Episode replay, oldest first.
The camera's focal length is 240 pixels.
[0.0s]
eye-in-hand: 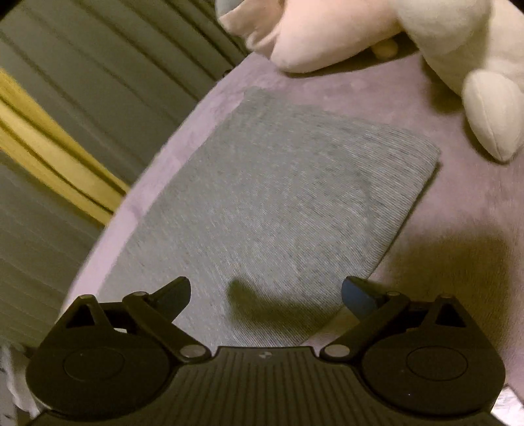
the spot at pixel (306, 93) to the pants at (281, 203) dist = 15.1 cm.
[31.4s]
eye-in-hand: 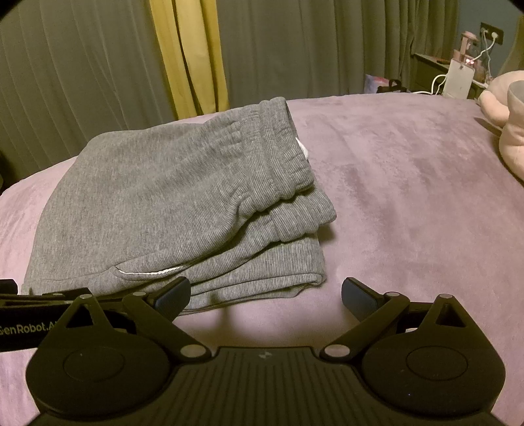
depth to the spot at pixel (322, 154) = 32.7 cm.
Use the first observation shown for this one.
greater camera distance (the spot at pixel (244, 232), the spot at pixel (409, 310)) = The spot at pixel (244, 232).
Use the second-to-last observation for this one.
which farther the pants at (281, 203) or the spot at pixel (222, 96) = The spot at pixel (222, 96).
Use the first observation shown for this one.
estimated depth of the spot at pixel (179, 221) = 26.5 cm.
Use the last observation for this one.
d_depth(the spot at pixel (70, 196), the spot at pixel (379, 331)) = 18.7 cm.
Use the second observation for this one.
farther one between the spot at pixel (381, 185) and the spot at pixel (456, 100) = The spot at pixel (456, 100).
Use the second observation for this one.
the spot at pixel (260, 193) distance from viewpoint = 19.3 cm.
